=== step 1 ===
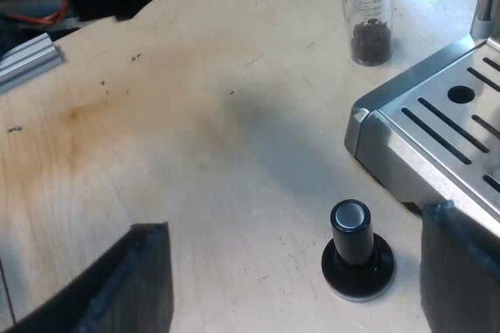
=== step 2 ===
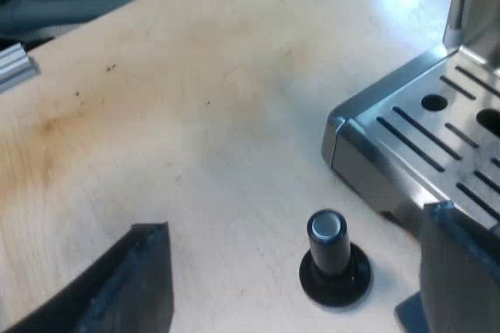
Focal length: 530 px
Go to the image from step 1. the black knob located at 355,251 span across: 48 mm
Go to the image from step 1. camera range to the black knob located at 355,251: 340 mm
